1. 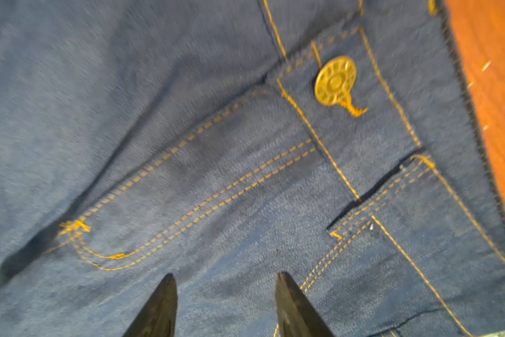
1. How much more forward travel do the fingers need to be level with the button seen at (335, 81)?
About 48 mm, forward only.
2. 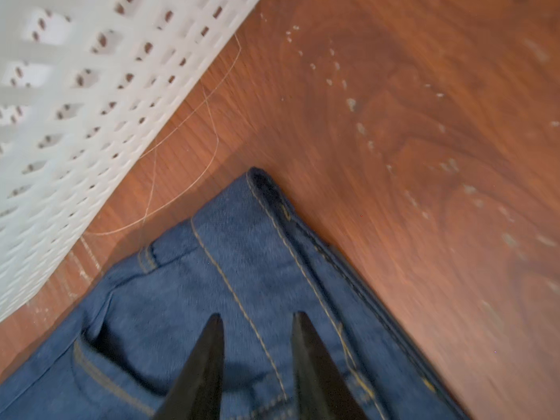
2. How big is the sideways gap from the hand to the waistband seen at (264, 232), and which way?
2 mm to the right or so.
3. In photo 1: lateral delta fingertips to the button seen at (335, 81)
52 mm to the right, roughly.
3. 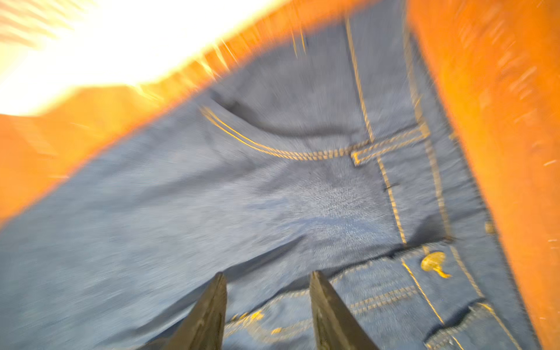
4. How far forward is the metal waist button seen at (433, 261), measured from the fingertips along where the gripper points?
59 mm more.
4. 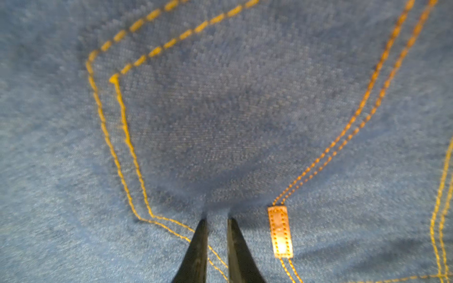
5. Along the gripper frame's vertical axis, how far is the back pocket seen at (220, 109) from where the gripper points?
Go 68 mm up.
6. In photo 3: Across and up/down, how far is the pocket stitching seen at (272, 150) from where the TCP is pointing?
The move is 3 mm to the right and 21 mm up.
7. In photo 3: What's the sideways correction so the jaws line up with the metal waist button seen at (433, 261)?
Probably 146 mm to the right.
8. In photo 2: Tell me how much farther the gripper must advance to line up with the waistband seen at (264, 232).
It's 44 mm.
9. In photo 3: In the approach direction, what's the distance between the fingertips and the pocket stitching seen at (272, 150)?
109 mm more.
